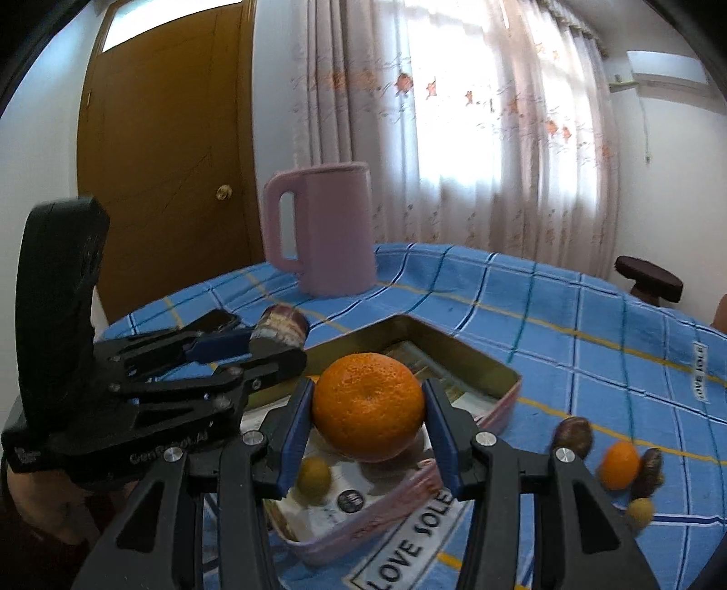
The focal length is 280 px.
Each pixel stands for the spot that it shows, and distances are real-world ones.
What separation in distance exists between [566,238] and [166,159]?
2181mm

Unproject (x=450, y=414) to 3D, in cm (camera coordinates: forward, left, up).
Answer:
(8.8, -2.9, -3.5)

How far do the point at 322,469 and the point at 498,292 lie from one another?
13.45 inches

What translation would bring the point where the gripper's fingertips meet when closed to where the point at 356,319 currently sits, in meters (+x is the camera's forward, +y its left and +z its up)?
(0.242, 0.014, 0.027)

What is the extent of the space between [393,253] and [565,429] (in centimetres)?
43.0

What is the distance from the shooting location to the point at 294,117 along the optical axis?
77.0 centimetres

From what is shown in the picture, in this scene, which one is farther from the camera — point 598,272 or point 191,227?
point 598,272

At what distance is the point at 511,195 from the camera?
3.795 feet

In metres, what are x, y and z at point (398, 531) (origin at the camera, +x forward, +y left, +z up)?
(0.130, -0.020, -0.133)

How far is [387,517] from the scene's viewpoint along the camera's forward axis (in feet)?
0.40

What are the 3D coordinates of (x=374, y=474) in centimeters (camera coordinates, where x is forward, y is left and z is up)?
(16.9, -0.6, -11.2)

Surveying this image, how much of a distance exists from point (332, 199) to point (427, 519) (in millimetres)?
403

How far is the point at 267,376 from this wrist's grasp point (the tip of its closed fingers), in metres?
0.05

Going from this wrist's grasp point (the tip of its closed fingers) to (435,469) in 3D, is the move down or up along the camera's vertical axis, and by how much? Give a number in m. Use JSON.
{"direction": "down", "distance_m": 0.051}

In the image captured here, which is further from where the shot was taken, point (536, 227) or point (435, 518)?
point (536, 227)

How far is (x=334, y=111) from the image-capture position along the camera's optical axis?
80.1cm

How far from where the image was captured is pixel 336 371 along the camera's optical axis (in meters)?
0.11

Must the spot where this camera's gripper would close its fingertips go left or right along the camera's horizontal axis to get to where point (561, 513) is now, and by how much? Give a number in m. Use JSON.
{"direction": "right", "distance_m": 0.046}

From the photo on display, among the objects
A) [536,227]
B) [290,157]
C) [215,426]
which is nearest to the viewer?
[215,426]

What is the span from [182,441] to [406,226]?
1.10 meters

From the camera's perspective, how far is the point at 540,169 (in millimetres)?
1150

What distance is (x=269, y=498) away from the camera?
62 millimetres

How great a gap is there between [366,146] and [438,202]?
403 mm

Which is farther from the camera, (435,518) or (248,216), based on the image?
(248,216)

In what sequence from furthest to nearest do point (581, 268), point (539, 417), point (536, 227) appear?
point (581, 268) → point (536, 227) → point (539, 417)

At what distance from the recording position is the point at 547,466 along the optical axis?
0.06m

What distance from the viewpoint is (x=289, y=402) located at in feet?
0.32
